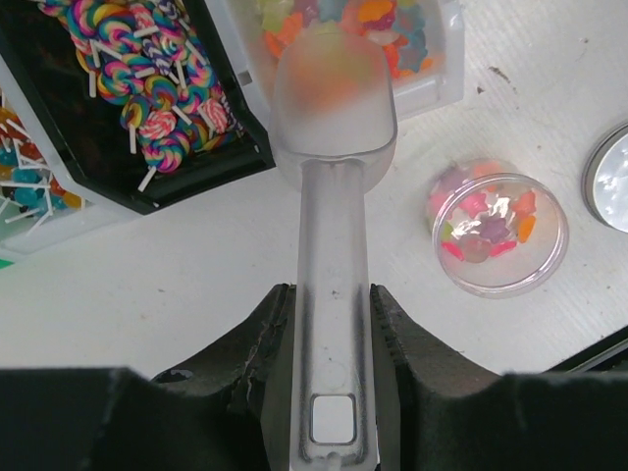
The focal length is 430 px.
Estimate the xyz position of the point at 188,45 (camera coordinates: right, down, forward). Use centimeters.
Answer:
(-8.1, -12.4, 28.3)

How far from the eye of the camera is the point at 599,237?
31.4 cm

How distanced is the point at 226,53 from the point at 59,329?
0.326m

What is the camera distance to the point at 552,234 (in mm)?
316

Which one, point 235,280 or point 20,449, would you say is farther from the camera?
point 235,280

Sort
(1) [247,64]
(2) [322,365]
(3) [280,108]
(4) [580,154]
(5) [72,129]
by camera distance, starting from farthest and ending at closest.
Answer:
1. (4) [580,154]
2. (5) [72,129]
3. (1) [247,64]
4. (3) [280,108]
5. (2) [322,365]

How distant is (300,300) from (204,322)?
27.7 centimetres

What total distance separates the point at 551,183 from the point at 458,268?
0.305 ft

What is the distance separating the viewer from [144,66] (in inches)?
11.37

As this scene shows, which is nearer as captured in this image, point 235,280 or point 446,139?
point 446,139

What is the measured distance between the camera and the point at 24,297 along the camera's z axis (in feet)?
1.332

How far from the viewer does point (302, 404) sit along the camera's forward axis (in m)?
0.116

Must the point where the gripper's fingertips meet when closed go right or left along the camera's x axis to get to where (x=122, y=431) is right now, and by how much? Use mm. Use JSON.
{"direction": "left", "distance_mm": 23}

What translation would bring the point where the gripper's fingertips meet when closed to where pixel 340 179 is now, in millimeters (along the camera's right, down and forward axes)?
(3, -42, 18)

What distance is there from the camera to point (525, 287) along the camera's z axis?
32.9 centimetres

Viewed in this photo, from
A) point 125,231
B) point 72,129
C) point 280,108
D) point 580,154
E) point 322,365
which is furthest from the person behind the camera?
point 125,231

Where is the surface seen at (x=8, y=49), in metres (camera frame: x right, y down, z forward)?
(-0.169, -0.103, 0.245)

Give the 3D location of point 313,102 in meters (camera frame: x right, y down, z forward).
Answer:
(0.000, -0.058, 0.187)

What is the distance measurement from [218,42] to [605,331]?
0.366 meters

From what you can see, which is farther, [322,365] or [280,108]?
[280,108]

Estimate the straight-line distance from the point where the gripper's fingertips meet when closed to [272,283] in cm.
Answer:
22.3

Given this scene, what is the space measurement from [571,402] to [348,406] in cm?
9.2

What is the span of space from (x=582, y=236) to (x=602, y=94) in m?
0.105

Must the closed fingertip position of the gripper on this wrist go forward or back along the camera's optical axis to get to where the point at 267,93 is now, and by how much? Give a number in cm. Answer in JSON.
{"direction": "forward", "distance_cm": 9.7}

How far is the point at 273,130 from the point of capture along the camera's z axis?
7.68 inches

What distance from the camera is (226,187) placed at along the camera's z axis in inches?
13.43

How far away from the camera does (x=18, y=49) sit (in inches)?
9.80
